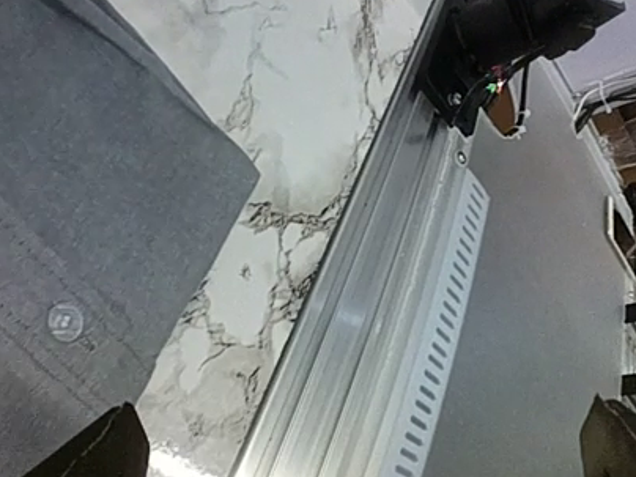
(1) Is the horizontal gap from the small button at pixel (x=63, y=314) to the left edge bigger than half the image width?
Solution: No.
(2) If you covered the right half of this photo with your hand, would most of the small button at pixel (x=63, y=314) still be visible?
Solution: Yes.
